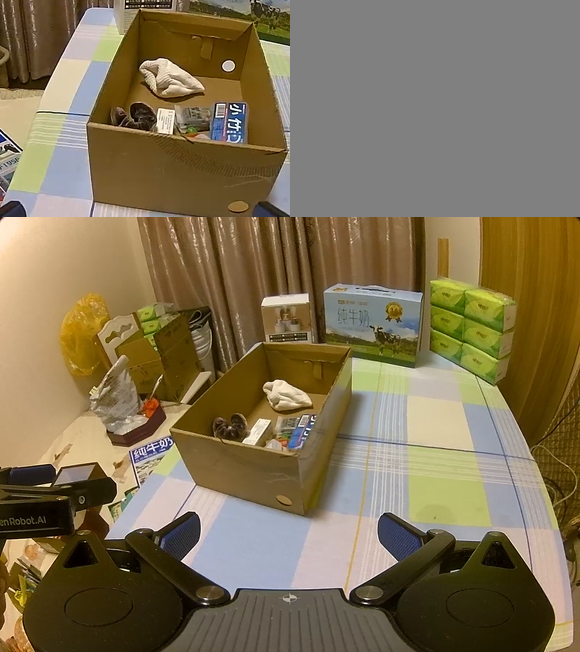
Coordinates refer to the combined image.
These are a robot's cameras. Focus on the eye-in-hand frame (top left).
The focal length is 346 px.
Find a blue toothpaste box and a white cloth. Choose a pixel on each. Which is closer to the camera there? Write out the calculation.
Blue toothpaste box: at (229, 122), depth ≈ 49.2 cm
White cloth: at (170, 77), depth ≈ 58.8 cm
Comparison: 49.2 < 58.8
Answer: blue toothpaste box
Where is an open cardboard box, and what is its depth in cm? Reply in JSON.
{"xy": [187, 178], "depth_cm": 37.7}
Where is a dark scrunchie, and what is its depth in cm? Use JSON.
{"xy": [136, 114], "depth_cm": 47.5}
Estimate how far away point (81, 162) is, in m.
0.49
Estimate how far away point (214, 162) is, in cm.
35.4
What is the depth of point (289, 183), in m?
0.47
